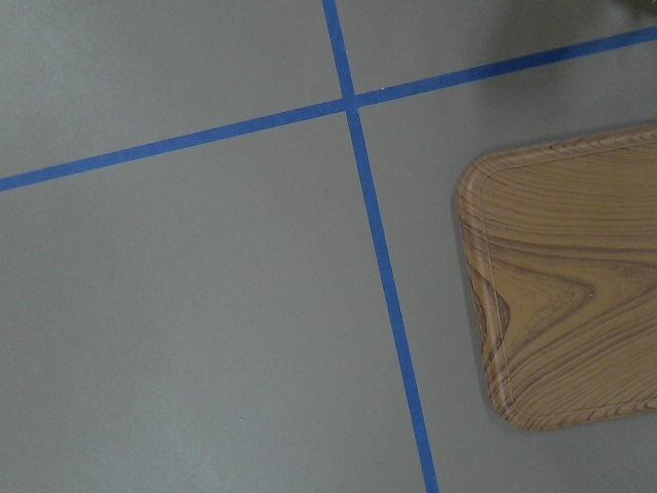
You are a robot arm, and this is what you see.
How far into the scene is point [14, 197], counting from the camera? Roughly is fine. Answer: 39 centimetres
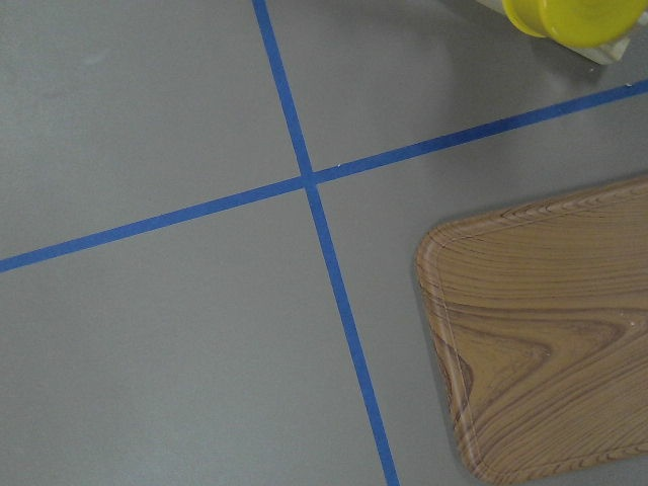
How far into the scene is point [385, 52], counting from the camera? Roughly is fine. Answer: 38 centimetres
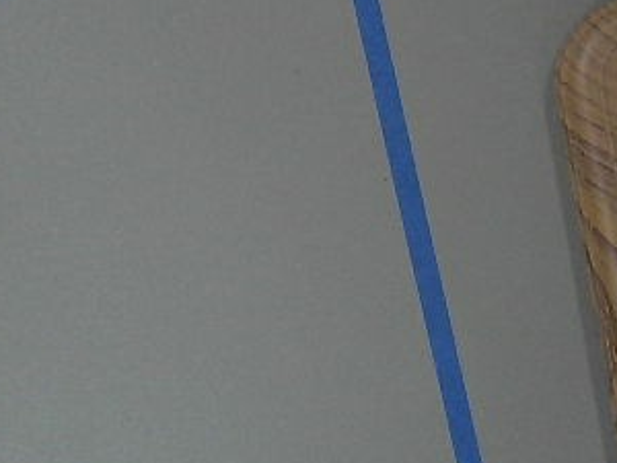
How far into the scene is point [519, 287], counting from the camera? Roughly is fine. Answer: 38 centimetres
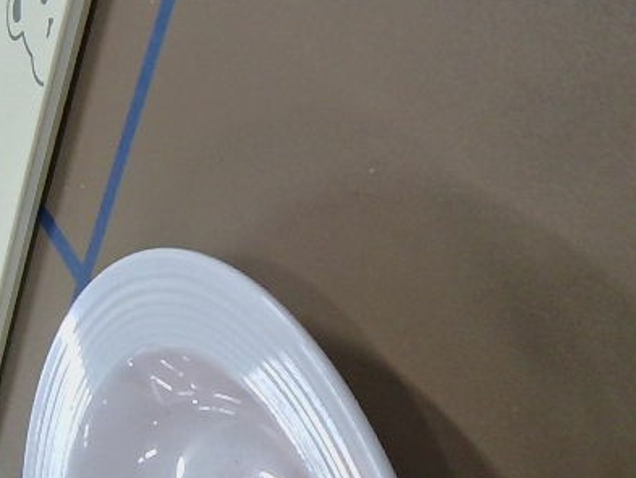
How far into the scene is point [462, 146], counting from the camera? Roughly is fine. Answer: 18 centimetres
